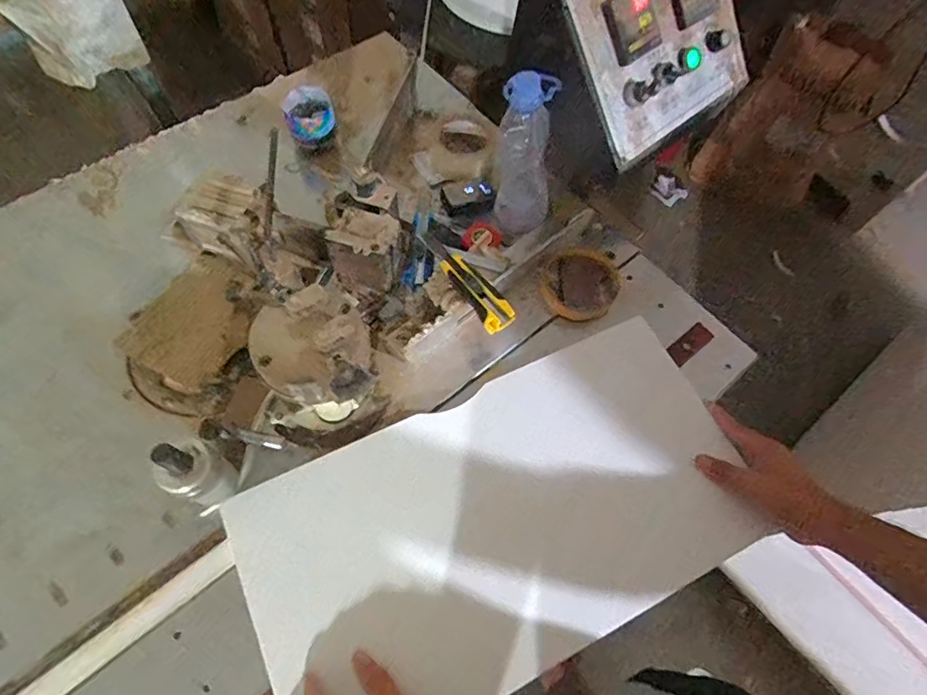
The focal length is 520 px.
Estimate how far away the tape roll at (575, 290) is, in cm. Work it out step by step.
Endpoints: (539, 285), (621, 285)
Actual span ≈ 11.3 cm
Span in pixels = 621 - 539 = 82 px
Distance = focal length * actual span / span in pixels = 520 * 11.3 / 82 = 71.7 cm
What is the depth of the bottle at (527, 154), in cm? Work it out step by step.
Endpoints: (533, 70), (515, 238)
Actual span ≈ 22.6 cm
Span in pixels = sqrt((533 - 515)^2 + (238 - 70)^2) = 169 px
Distance = focal length * actual span / span in pixels = 520 * 22.6 / 169 = 69.5 cm
